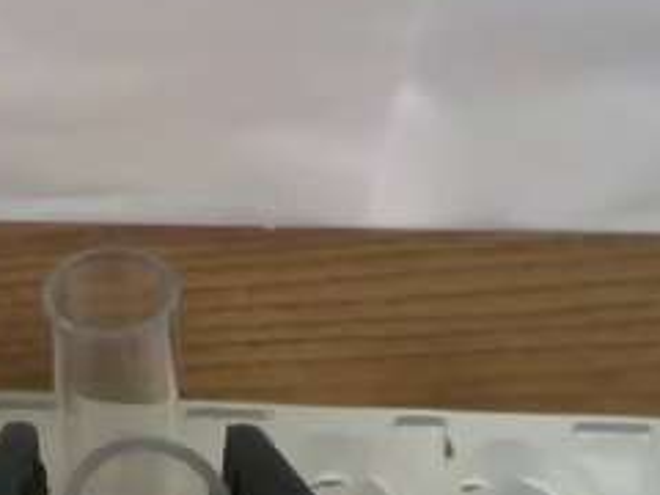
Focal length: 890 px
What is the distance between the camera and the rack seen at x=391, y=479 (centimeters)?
Roughly 14.2 cm
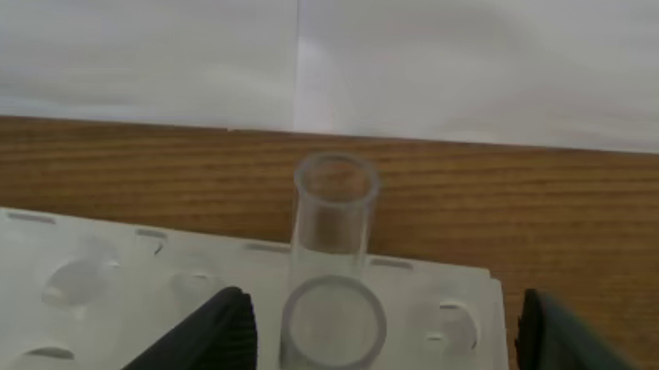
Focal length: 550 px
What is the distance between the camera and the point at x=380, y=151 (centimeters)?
Roughly 30.6 cm
